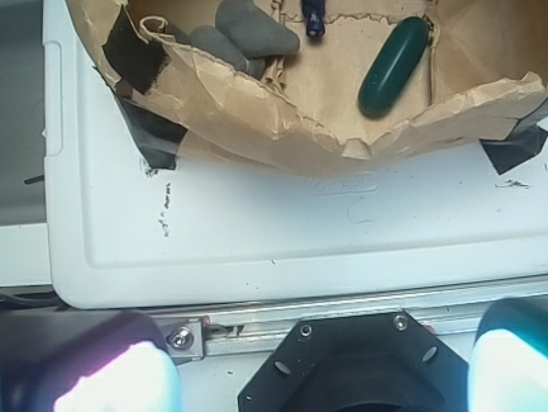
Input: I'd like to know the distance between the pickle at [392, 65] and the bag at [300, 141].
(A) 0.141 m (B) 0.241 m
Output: A
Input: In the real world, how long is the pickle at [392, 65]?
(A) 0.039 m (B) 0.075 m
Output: B
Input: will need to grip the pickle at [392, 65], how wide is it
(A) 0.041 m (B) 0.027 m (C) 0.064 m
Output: B
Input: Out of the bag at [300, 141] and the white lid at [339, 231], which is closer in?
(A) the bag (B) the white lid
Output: A
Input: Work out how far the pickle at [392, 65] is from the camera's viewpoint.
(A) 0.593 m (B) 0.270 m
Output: B
